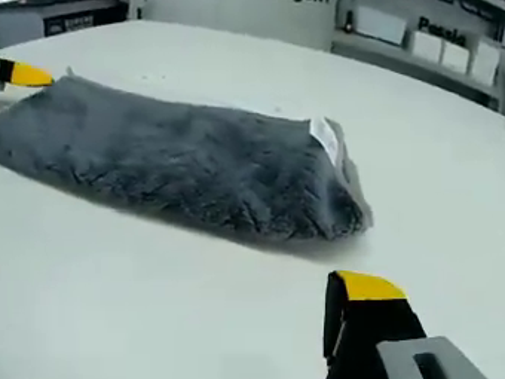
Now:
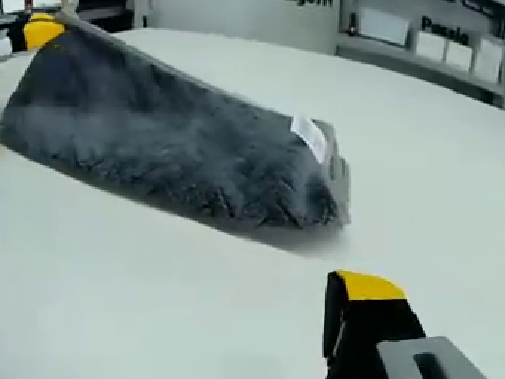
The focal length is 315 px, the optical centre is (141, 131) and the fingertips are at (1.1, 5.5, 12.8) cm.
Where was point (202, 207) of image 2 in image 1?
[224, 223]
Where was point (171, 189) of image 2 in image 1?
[188, 205]
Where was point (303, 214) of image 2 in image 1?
[331, 225]
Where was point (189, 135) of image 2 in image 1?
[195, 141]
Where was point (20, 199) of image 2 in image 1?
[9, 205]
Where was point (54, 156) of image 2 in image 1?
[47, 168]
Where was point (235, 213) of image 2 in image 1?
[262, 228]
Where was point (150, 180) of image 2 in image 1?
[164, 196]
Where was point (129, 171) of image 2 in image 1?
[139, 187]
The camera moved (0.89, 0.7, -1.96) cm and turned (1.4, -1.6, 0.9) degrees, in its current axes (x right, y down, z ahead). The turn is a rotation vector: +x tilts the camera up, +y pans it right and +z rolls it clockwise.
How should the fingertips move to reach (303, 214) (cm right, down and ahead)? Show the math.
Same point in image 1: (331, 225)
Lens distortion: too large to triangulate
Depth: about 20.6 cm
Right of the camera: about 12.0 cm
Down from the camera: about 6.2 cm
Offset = (right, down, depth) - fingertips = (12.0, 6.2, 20.6) - (1.1, 5.5, 12.8) = (10.9, 0.7, 7.8) cm
Between the fingers? no
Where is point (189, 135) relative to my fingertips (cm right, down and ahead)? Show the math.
Same point in image 1: (195, 141)
Lens distortion: small
With the camera's turn undone = (195, 141) rotated by (-1.4, 1.6, -0.9) degrees = (204, 148)
Shift in x = 204 - 189 = 15 px
Pixels from centre = 204 - 141 = 63 px
Depth = (focal length * move right - pixels from centre * move ahead) / shift = (315 * 0.89 - 63 * (-1.96)) / 15 = (280.35 - (-123.48)) / 15 = 403.83 / 15 = 26.9 cm
Right of the camera = (x - centre x) * depth / focal length = (189 - 141) * 26.9 / 315 = 4.1 cm
Down from the camera = (y - centre y) * depth / focal length = (135 - 131) * 26.9 / 315 = 0.3 cm
Offset = (right, down, depth) - fingertips = (4.1, 0.3, 26.9) - (1.1, 5.5, 12.8) = (3.0, -5.2, 14.1) cm
Between the fingers? no
